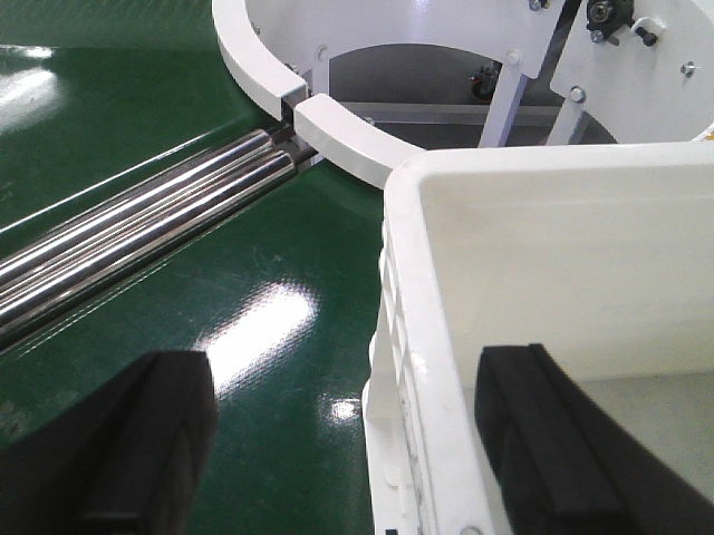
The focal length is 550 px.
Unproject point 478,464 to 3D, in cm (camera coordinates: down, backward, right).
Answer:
(6.3, -15.9, 3.9)

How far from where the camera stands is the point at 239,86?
2.041 feet

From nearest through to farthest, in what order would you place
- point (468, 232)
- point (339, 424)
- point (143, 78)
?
1. point (468, 232)
2. point (339, 424)
3. point (143, 78)

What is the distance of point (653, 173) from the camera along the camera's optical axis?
0.774 ft

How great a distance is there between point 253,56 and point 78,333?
33.4 centimetres

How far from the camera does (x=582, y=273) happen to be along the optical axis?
289 millimetres

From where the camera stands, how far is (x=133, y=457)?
0.269ft

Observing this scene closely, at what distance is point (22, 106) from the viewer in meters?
0.595

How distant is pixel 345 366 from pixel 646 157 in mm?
256

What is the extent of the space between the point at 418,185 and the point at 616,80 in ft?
2.425

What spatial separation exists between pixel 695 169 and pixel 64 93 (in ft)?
1.984

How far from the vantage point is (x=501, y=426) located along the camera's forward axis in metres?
0.095

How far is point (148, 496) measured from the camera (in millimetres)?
75

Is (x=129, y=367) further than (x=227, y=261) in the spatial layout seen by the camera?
No

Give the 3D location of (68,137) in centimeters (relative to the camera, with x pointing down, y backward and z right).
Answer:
(-10.9, -56.7, -27.8)

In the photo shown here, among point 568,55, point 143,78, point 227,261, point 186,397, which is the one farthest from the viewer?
point 568,55

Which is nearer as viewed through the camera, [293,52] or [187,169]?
[187,169]

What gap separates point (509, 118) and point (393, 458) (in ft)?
2.709

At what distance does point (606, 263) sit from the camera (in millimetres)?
283

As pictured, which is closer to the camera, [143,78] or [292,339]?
[292,339]

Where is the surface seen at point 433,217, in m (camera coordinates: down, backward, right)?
(-0.012, -0.246, 0.041)

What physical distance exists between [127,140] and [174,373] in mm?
518

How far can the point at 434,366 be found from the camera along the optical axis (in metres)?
0.178
